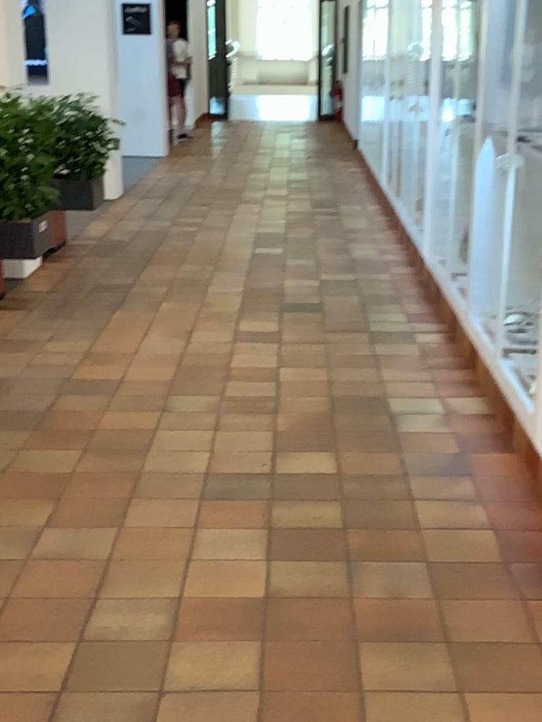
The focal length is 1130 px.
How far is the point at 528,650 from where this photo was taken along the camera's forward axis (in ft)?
9.82

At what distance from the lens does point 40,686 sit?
283 cm

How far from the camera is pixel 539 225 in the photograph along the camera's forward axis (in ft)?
14.7

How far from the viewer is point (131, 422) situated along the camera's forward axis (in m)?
4.79

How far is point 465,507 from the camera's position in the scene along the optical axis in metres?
3.94

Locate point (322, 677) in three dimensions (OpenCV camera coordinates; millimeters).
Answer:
(132, 815, 2877)

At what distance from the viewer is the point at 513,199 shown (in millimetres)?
4847

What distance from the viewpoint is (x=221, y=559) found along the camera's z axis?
352cm

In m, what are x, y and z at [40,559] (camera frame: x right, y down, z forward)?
(-0.71, 0.62, 3.51)

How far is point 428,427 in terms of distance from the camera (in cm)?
477

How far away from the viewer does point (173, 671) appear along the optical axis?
2903 mm
